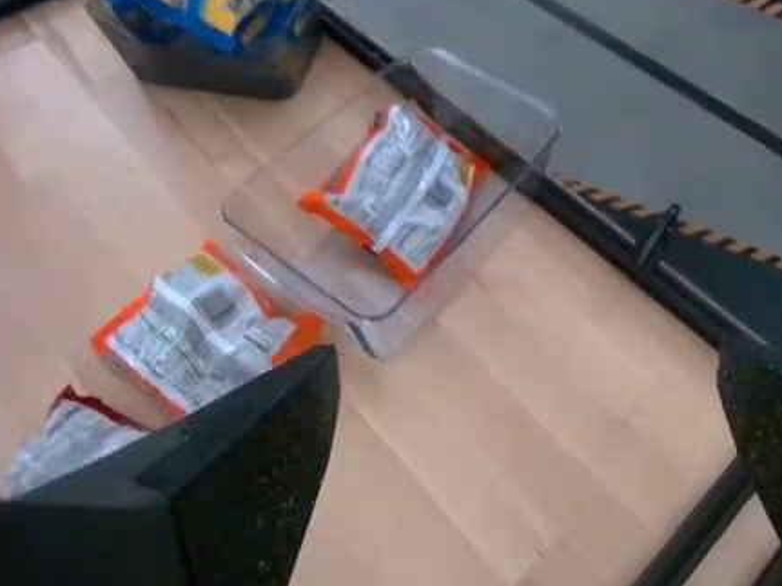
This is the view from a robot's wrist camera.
- How big is the gap between the gripper tips and the mid-table orange packet at pixel (193,334)?
- 0.392 m
- What advance is still needed to bring the fingertips level with the back bin at pixel (438,166)?
- 0.408 m
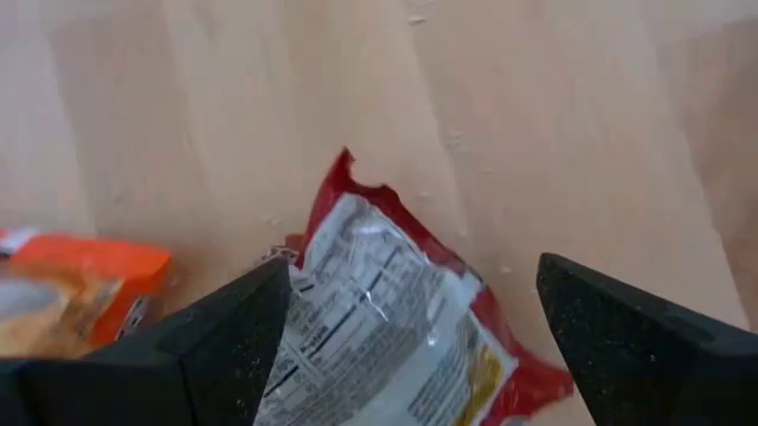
- How big is the gap between the gripper tips and the red noodle packet at pixel (385,320)?
- 0.015 m
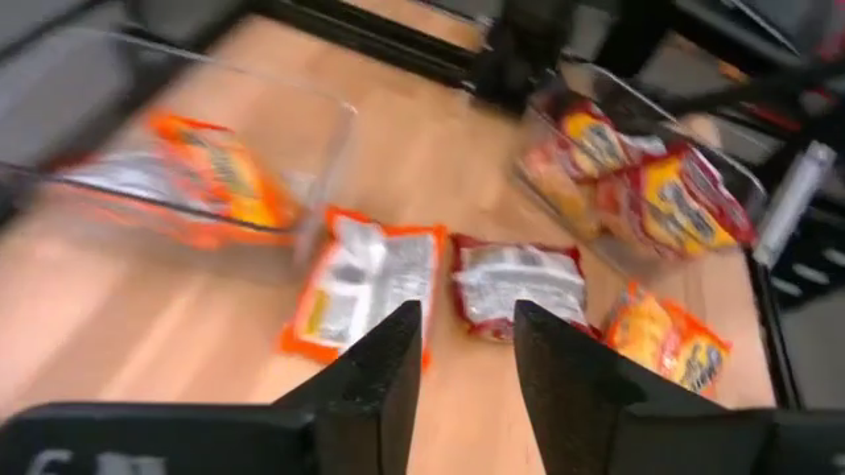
- How big is the gap between the gripper tips and the face-down packet at pixel (363,285)?
- 0.249 m
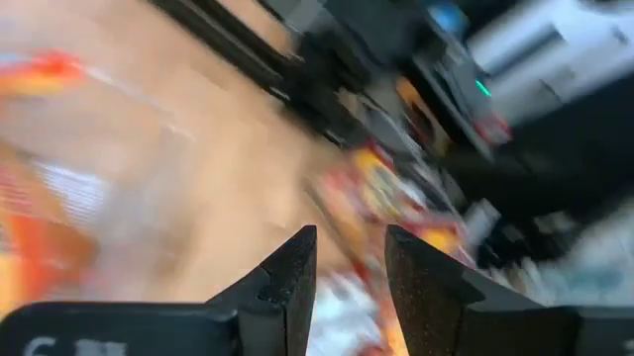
- How big is the gap between the gripper tips and the noodle packets at pixel (397,202)?
- 0.324 m
